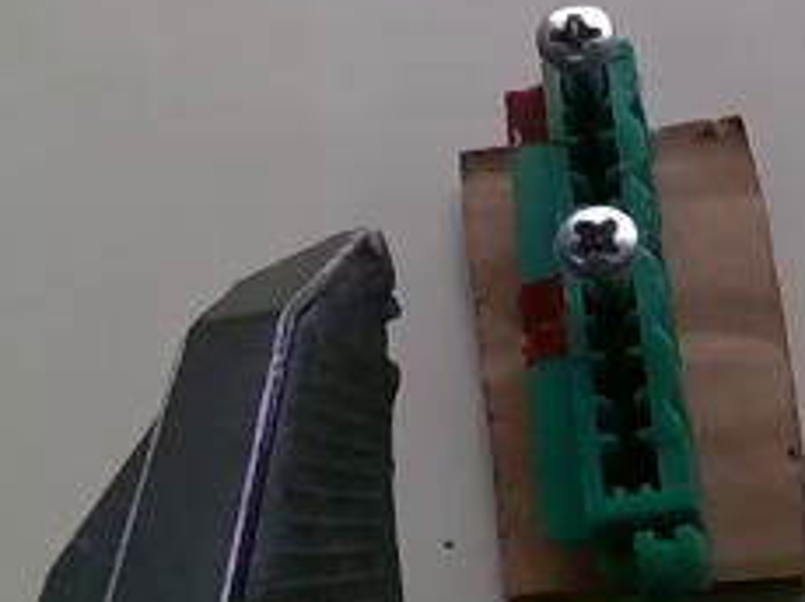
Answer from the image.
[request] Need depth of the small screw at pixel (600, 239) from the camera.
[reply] 11.1 cm
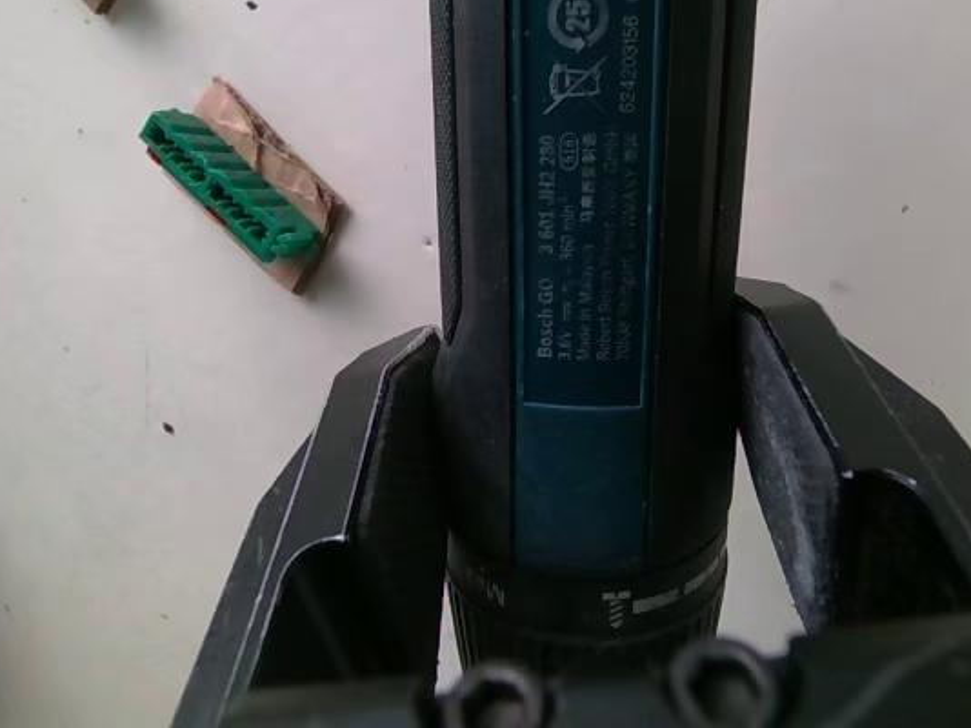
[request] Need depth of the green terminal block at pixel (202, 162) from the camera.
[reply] 16.4 cm
